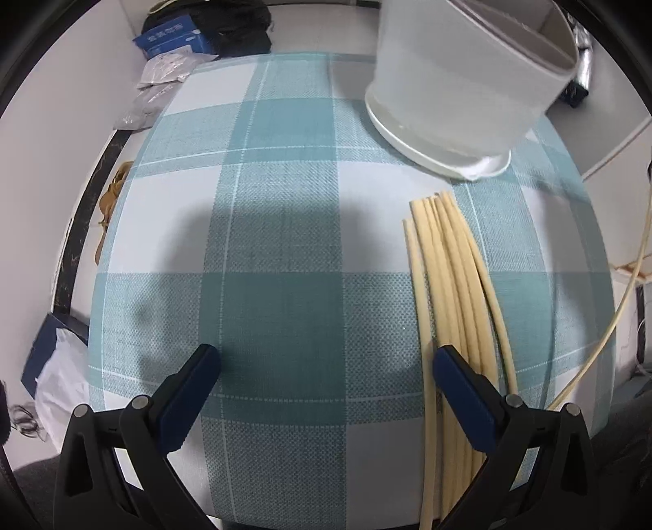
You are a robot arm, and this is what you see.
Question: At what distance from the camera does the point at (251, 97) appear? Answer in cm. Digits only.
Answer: 16.1

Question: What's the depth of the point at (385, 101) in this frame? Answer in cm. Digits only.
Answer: 12.5

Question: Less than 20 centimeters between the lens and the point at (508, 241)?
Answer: yes

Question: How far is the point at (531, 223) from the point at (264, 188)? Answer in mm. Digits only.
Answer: 193

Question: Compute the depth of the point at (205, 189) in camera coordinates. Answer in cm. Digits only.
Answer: 13.6

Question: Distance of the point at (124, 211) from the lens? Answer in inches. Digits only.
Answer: 5.1

